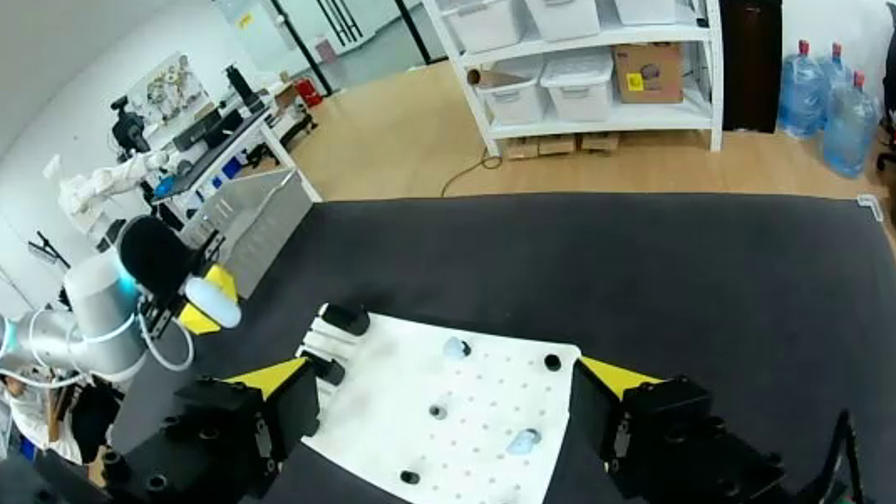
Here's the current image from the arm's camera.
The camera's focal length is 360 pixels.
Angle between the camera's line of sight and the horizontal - 43°
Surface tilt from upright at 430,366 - 89°
